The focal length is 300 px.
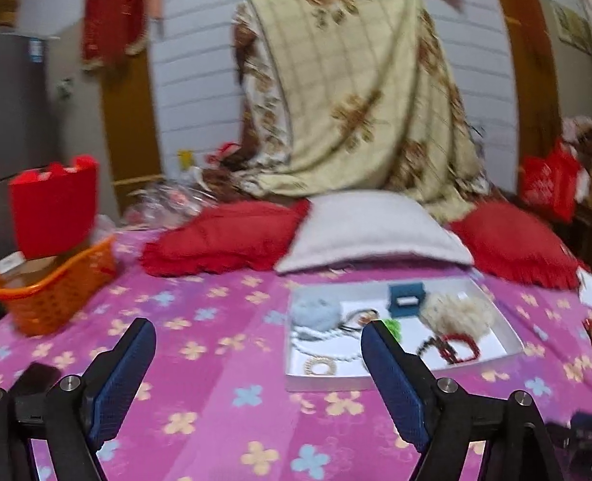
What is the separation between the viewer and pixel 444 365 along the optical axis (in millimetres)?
350

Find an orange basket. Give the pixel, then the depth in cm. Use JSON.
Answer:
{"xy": [54, 290], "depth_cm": 40.7}

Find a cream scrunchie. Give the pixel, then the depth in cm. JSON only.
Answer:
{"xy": [458, 309], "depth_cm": 39.8}

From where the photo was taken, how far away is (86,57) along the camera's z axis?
42.78 inches

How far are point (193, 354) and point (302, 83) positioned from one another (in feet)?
3.434

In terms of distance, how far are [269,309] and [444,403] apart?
45.7 centimetres

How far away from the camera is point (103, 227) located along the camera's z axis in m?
0.566

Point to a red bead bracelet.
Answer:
[455,348]

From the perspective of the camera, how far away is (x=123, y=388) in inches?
2.87

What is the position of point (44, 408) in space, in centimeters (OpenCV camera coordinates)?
(-6.5, 4.5, 4.8)

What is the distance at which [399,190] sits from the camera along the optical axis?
1.142 m

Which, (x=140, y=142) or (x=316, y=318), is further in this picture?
(x=140, y=142)

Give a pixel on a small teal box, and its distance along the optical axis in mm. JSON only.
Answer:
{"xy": [404, 300], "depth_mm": 473}

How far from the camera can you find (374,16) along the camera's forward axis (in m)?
0.912

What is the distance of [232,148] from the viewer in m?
1.137

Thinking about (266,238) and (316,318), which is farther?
(266,238)

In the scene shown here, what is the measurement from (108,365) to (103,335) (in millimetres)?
463

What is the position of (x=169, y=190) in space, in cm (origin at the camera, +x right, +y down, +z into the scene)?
(-48.2, -19.9, 106.5)

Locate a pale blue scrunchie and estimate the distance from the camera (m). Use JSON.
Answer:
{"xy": [313, 309], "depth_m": 0.430}

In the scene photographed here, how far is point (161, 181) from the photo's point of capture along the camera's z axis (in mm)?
1115

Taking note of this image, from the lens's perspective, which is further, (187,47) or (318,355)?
(187,47)

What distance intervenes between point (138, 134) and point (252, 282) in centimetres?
113.8

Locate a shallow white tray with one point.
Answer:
(508,336)
